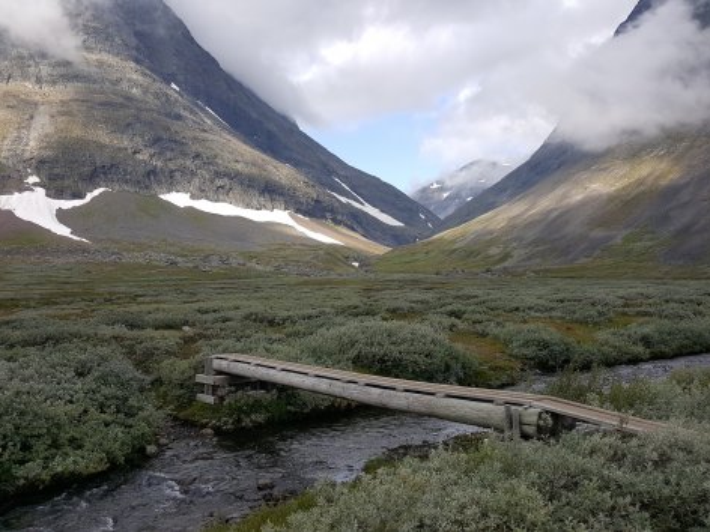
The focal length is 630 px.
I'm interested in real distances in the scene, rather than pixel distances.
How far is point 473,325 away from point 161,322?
21895 mm

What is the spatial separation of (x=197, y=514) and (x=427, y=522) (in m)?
8.70

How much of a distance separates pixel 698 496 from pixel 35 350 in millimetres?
27591

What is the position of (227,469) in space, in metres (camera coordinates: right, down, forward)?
(-3.82, 6.16, 19.20)

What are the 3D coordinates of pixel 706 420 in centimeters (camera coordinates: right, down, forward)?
(862, 379, 1480)

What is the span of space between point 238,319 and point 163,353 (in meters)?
14.6

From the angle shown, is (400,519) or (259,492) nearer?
(400,519)

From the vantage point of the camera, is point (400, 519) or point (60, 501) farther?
point (60, 501)

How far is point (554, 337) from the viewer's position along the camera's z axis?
3657 cm

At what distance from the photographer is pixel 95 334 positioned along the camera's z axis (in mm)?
35394

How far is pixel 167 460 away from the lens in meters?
20.3

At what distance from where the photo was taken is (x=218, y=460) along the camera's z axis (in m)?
20.1

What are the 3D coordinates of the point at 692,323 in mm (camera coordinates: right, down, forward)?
(23465, 4041, 41986)

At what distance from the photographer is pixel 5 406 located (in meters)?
19.2

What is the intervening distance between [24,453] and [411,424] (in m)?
12.5

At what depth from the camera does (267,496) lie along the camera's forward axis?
16907 millimetres

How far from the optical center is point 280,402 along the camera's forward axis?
2494 cm

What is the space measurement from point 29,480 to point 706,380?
2232cm

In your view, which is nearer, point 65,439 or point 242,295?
point 65,439

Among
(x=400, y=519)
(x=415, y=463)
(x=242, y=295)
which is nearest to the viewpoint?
(x=400, y=519)

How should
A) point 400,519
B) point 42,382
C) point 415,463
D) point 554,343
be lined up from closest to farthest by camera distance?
point 400,519, point 415,463, point 42,382, point 554,343

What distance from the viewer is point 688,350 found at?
127 ft

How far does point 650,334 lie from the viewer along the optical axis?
39314mm
